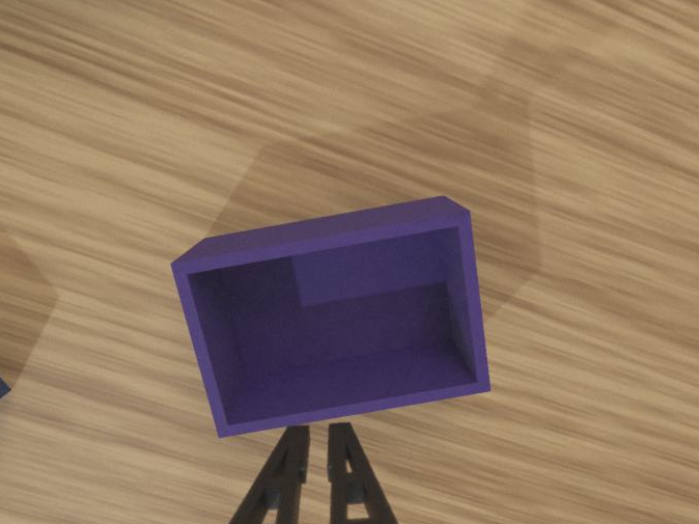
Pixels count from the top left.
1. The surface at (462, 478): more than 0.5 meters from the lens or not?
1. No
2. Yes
1
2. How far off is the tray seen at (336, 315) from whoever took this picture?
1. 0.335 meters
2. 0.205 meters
2
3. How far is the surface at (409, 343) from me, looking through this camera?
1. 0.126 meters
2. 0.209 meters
2
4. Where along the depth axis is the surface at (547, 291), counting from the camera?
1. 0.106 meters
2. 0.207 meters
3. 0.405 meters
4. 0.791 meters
2
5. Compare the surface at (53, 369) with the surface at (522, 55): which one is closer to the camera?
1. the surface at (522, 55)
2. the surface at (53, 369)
1
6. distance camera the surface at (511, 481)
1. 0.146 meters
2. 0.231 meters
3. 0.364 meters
2
